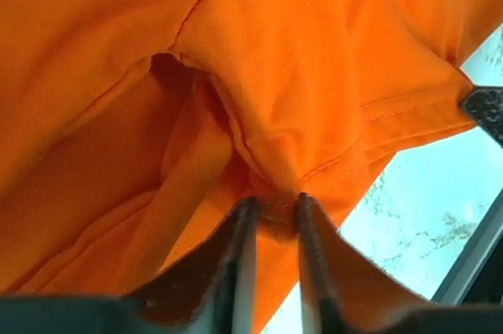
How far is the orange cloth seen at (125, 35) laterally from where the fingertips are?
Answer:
Left 0.033 m
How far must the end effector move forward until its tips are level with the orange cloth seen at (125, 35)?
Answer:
0.010 m
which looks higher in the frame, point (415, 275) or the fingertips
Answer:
The fingertips
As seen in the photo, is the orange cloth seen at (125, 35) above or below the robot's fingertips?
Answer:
Above
